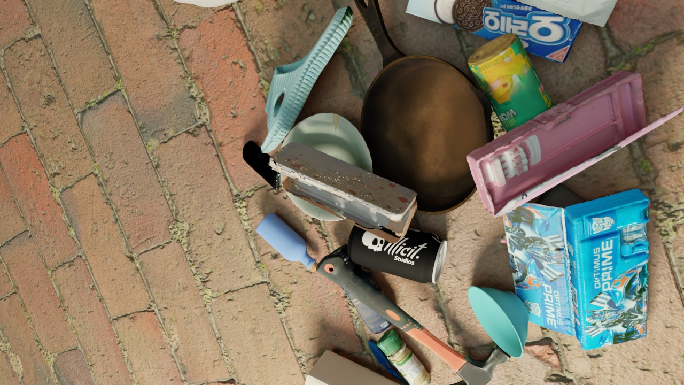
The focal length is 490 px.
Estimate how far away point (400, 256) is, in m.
0.752
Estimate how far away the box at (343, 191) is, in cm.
73.8
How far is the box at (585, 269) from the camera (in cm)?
65.4
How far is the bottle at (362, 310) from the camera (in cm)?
85.1
